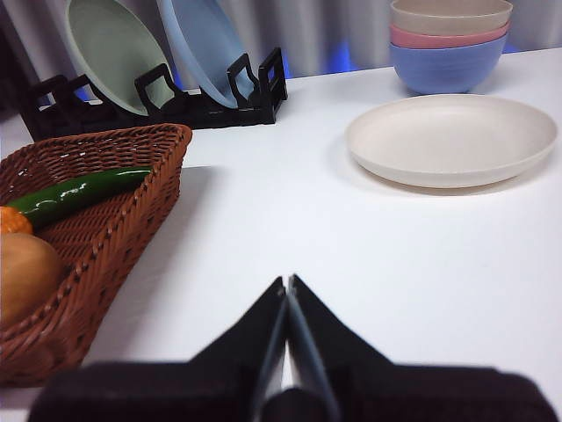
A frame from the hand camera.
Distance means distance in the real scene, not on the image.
Pixel 219,249 and pixel 56,154 sit about 23.4 centimeters from each other.
As the crow flies, pixel 338,408 to pixel 235,207 is 33.4 centimeters.
Relative to the camera, pixel 235,207 sits at a depth of 39.1 centimeters.
Pixel 147,165 and pixel 450,159 are 31.6 centimeters apart.
Of pixel 450,159 and pixel 338,408, nearest the camera position is pixel 338,408.
From the lens, pixel 219,249 is about 33.7 centimeters away.
Relative to the camera, pixel 254,177 sits at a depth of 43.9 centimeters.
The range from the camera to pixel 56,154 is 43.2 centimeters.
